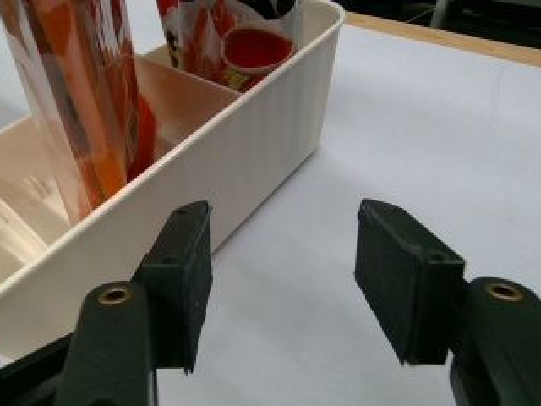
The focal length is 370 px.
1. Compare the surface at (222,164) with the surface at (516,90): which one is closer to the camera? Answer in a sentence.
Between the surface at (222,164) and the surface at (516,90), the one more in the foreground is the surface at (222,164).
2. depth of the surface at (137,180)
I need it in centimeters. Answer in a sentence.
The distance between the lens and the surface at (137,180) is 12.3 centimeters.
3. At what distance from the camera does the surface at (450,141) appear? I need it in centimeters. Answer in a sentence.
From where the picture was taken, the surface at (450,141) is about 26.9 centimeters away.
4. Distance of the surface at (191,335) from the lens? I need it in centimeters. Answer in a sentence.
The image puts the surface at (191,335) at a depth of 7.1 centimeters.
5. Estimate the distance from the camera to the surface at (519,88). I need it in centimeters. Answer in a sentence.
The camera's distance to the surface at (519,88) comes out to 30.9 centimeters.
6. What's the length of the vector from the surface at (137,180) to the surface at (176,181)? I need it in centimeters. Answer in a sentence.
Measured in 3D, the distance from the surface at (137,180) to the surface at (176,181) is 1.9 centimeters.
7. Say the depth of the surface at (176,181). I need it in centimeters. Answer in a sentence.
Looking through the camera, the surface at (176,181) is about 13.9 centimeters away.
